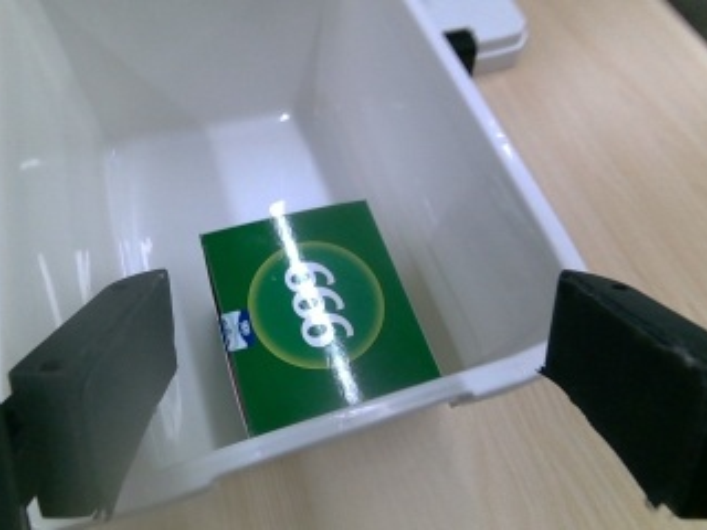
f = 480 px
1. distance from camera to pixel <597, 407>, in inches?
~3.5 in
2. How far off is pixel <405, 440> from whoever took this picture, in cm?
~24.9 cm
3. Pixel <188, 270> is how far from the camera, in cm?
~27.3 cm
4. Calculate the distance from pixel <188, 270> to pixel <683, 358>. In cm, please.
~24.7 cm
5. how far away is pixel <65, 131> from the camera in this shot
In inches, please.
~9.1 in
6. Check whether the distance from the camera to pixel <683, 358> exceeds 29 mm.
yes
